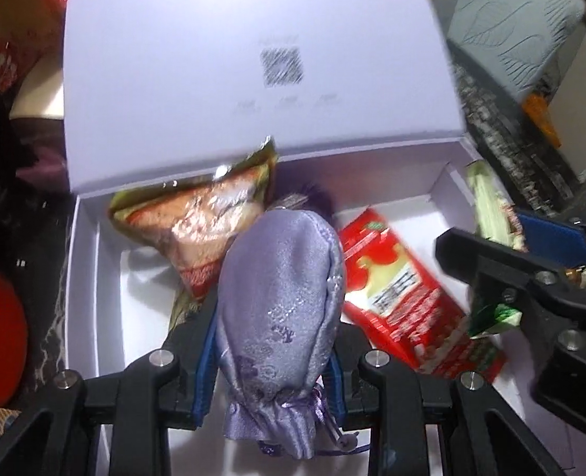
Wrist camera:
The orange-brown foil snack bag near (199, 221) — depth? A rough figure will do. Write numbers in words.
Five inches.
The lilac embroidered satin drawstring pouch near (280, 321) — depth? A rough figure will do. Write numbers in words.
Three inches.
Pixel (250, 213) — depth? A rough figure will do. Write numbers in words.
Five inches.
